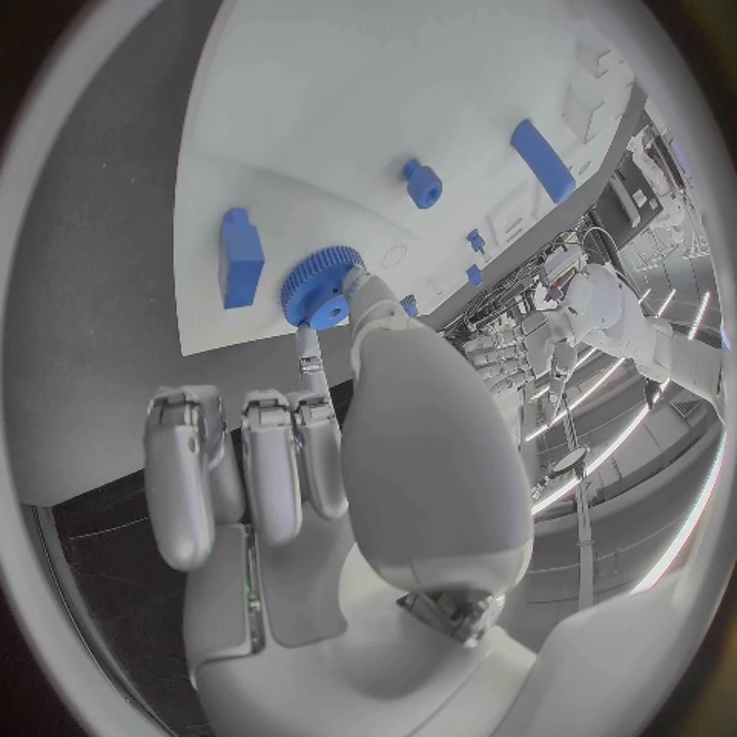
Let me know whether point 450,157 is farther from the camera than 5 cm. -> yep
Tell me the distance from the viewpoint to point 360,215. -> 10.1 cm
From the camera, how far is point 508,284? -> 53.6 cm
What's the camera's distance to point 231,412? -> 26.4 cm
